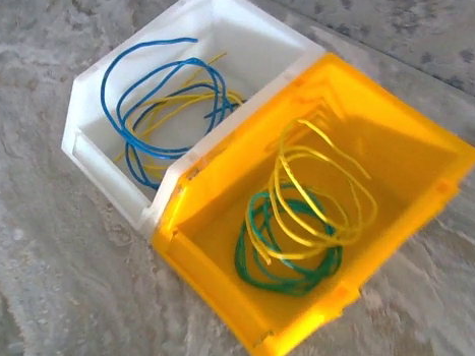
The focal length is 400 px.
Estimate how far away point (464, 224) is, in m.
0.297
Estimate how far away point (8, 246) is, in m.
0.346
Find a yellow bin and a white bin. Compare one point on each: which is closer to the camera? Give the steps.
Yellow bin: at (415, 162), depth: about 26.5 cm
White bin: at (269, 55), depth: about 30.8 cm
Depths: 26.5 < 30.8
Answer: yellow bin
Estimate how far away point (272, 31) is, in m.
0.291
